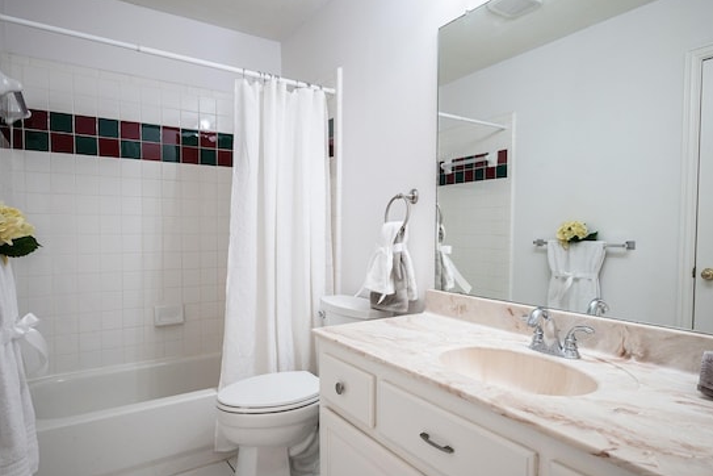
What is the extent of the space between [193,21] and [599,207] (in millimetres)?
2568

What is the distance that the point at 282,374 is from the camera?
1877 millimetres

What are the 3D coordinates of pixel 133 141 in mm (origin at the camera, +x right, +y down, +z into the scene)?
(-1327, -574, 2485)

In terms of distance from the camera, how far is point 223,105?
2757 millimetres

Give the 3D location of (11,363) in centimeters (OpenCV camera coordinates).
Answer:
(-97, 35, 118)

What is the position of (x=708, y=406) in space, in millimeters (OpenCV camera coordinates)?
(689, 330, 784)

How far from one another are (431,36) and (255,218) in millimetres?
1102

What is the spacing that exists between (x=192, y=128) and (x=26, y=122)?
825 millimetres

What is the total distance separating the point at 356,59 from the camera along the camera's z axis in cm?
213

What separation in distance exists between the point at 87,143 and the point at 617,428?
8.93ft

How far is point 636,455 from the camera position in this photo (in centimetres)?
61

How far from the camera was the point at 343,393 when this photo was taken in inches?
49.6

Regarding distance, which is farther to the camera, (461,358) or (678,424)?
(461,358)

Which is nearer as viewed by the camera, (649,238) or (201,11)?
(649,238)

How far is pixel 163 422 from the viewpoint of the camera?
6.03ft

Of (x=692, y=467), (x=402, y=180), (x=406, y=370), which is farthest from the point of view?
(x=402, y=180)

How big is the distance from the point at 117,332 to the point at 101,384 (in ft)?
0.97

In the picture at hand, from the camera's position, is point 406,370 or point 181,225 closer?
point 406,370

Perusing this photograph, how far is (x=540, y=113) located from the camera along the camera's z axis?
1.33m

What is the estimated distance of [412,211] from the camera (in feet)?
5.92

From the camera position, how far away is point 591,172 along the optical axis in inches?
47.1

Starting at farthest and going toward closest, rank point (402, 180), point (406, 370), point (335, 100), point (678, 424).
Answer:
1. point (335, 100)
2. point (402, 180)
3. point (406, 370)
4. point (678, 424)

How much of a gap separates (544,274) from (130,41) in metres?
2.56
